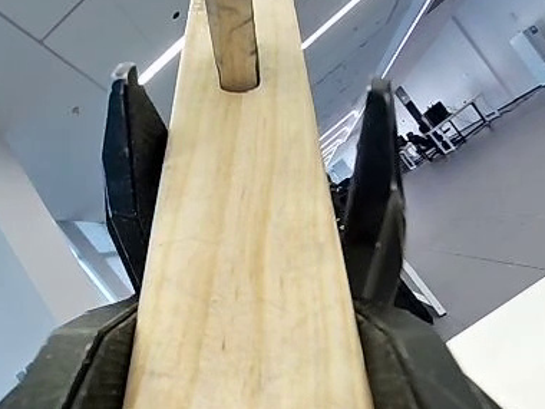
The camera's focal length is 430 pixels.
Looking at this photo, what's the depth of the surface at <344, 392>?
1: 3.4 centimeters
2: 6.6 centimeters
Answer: 2
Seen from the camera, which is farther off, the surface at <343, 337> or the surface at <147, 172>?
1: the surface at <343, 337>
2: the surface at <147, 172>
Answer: 2
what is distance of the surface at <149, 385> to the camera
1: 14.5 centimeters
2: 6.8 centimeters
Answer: 2
